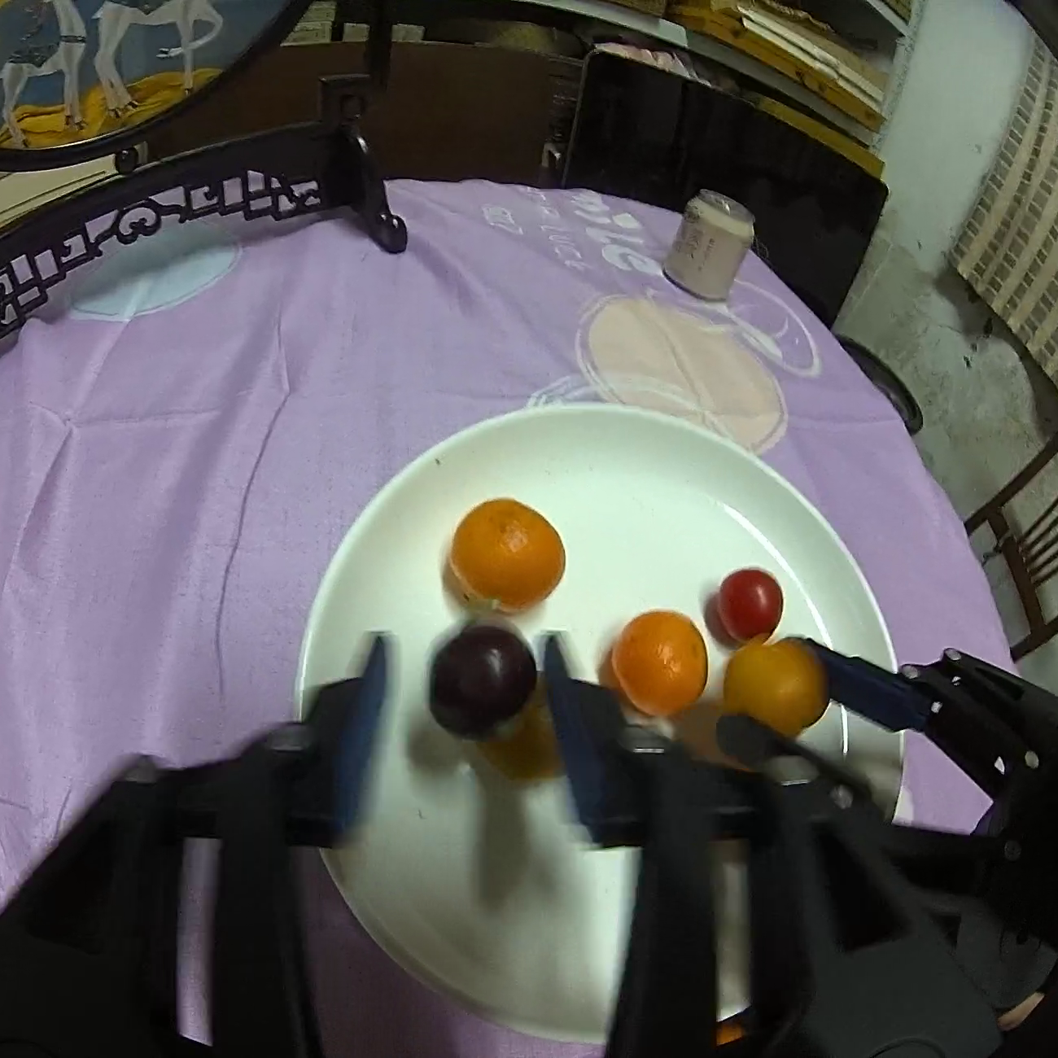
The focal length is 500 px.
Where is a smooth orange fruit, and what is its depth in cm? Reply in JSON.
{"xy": [504, 556], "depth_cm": 16.1}
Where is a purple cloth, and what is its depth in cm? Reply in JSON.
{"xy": [76, 589], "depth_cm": 16.7}
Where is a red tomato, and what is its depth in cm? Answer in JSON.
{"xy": [749, 604], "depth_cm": 17.4}
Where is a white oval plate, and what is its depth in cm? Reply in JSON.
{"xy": [473, 876], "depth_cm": 13.1}
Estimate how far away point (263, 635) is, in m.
0.173
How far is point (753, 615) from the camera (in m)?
0.173
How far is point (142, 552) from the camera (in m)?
0.183
